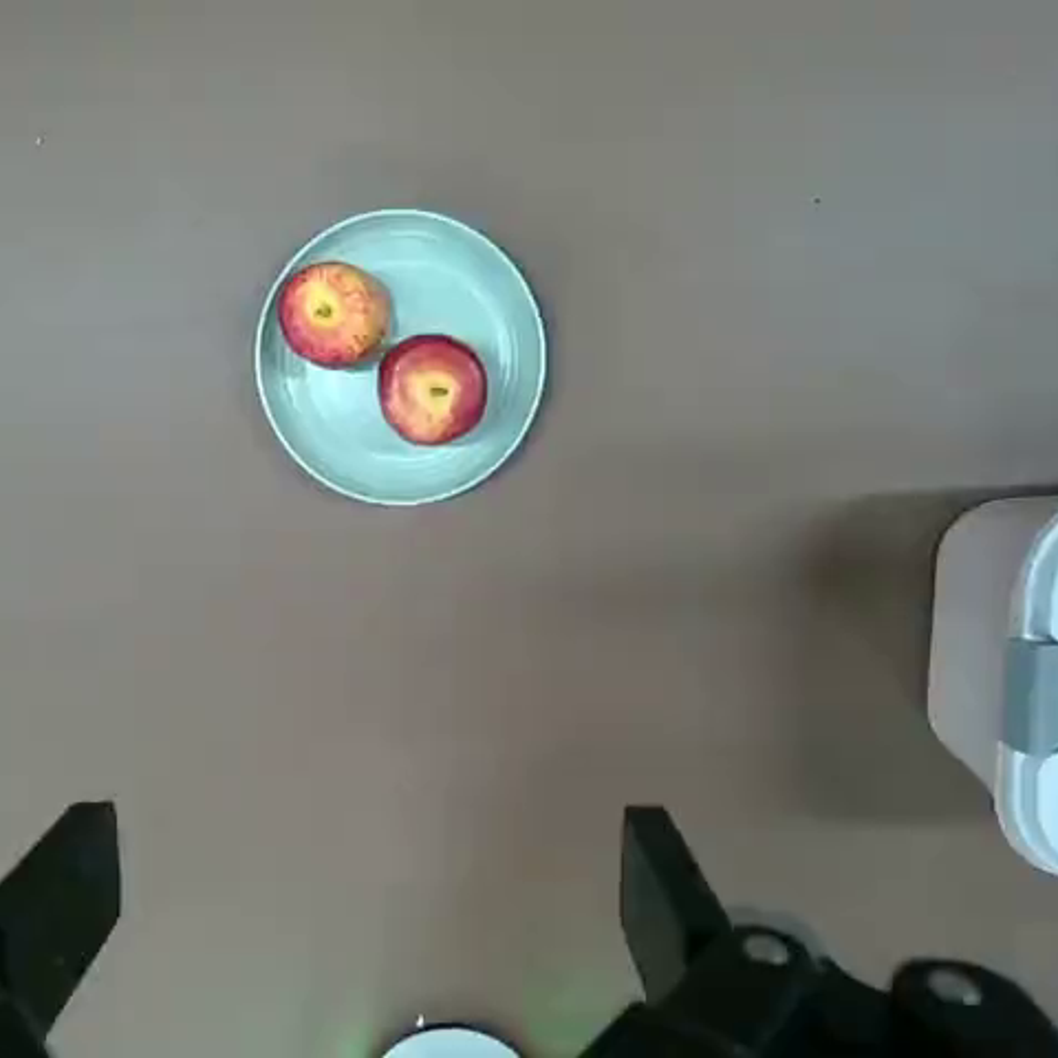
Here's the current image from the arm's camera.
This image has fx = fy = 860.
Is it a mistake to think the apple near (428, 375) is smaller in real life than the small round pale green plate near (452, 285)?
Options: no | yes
no
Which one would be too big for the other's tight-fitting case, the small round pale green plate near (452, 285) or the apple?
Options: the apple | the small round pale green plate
the small round pale green plate
